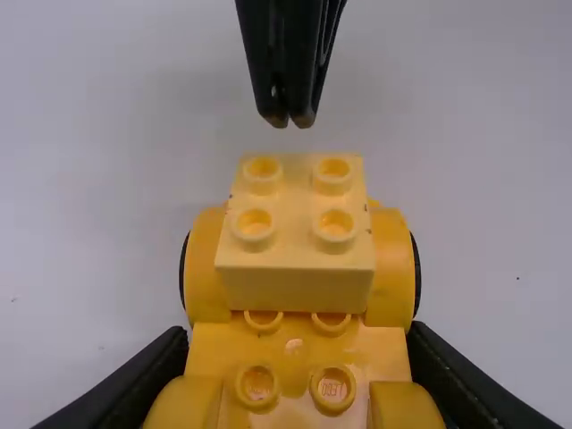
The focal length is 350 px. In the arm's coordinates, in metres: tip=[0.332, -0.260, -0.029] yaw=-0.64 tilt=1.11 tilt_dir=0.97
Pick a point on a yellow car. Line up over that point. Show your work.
Yellow car: at (294, 357)
Spot straight below the gripper: (295, 344)
Error right in the picture: about 0.001 m
Error up in the picture: about -0.008 m
Picture right, in the arm's axes = (cos(yaw), sin(yaw)) = (cos(-0.64), sin(-0.64)) = (0.802, -0.597)
Picture up, in the arm's axes = (-sin(yaw), cos(yaw)) = (0.597, 0.802)
Move = error right * picture right + error up * picture up = 0.001 * (0.802, -0.597) + (-0.008) * (0.597, 0.802) = (-0.004, -0.007) m
Goal = tip + move = (0.332, -0.260) + (-0.004, -0.007) = (0.328, -0.267) m
Length of the move = sqrt((-0.004)^2 + (-0.007)^2) = 0.008 m
Lined up before moving (within 0.02 m)? 0.008 < 0.02, so yes
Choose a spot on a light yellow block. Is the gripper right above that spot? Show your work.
Light yellow block: at (296, 289)
Spot straight below the gripper: (295, 344)
Error right in the picture: about 0.003 m
Error up in the picture: about 0.003 m
Picture right, in the arm's axes = (cos(yaw), sin(yaw)) = (cos(-0.64), sin(-0.64)) = (0.802, -0.597)
Picture up, in the arm's axes = (-sin(yaw), cos(yaw)) = (0.597, 0.802)
Move = error right * picture right + error up * picture up = 0.003 * (0.802, -0.597) + 0.003 * (0.597, 0.802) = (0.004, 0.001) m
Goal = tip + move = (0.332, -0.260) + (0.004, 0.001) = (0.336, -0.259) m
Length of the move = sqrt(0.004^2 + 0.001^2) = 0.004 m
Lined up (within 0.02 m)? 0.004 < 0.02, so yes
